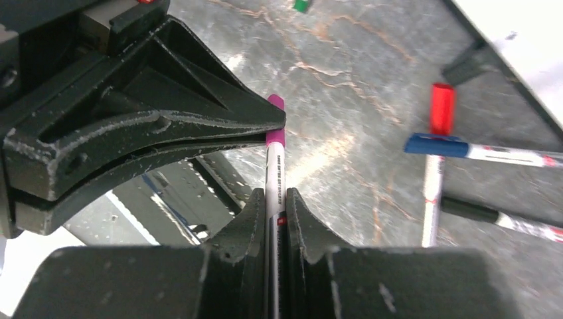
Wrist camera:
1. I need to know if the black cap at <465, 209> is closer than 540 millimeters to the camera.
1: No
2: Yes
2
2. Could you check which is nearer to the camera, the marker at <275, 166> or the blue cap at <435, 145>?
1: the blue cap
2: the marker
2
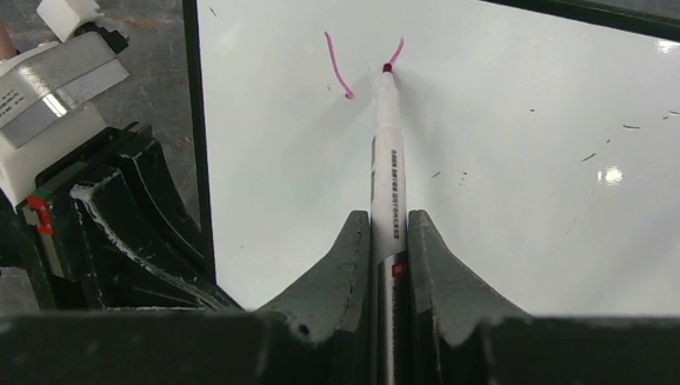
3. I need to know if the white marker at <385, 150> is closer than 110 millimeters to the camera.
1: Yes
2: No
2
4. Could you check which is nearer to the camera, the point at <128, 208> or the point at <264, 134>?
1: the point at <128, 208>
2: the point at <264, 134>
2
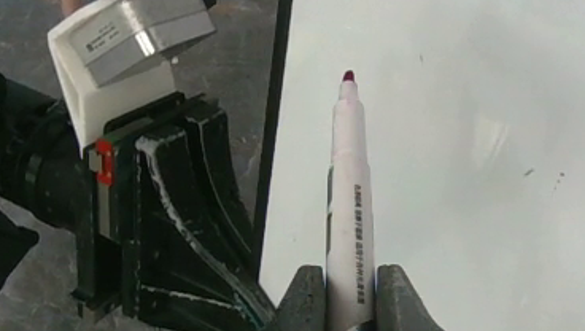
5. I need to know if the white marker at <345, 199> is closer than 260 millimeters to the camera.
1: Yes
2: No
1
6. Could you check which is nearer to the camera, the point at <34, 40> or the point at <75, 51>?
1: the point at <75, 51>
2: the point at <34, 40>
1
